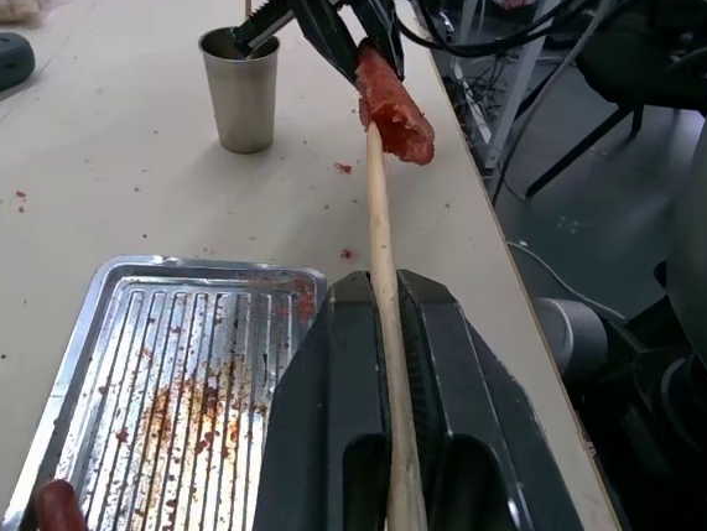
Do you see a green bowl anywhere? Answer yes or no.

No

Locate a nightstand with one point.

I can't tell, because I don't see any nightstand.

